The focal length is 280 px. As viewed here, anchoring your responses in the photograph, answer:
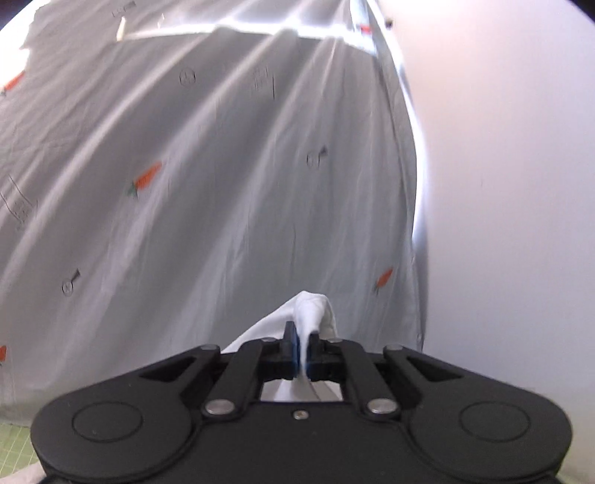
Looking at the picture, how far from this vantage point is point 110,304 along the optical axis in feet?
1.267

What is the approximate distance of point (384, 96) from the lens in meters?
0.482

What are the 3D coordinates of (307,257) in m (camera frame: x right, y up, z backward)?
(0.007, 0.004, -0.465)

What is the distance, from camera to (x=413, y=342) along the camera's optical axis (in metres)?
0.554

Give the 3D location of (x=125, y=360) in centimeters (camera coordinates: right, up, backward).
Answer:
(-31.7, -17.9, -40.2)

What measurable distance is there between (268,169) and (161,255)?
0.721 ft

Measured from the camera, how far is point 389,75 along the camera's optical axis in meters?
0.477

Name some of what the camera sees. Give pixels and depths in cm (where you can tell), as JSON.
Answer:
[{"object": "white wall", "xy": [513, 186], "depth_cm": 32.0}, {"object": "white garment", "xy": [314, 307]}]

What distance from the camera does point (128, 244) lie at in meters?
0.385

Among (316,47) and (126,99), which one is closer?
(126,99)

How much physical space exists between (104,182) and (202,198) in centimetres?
17.6

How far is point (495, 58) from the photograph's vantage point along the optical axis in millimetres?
278

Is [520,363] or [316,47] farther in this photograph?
[316,47]

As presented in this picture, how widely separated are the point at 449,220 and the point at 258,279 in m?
0.355

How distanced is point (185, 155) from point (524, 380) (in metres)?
0.653

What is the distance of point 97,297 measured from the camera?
0.378m

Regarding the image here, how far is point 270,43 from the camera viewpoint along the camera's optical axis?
0.402 meters
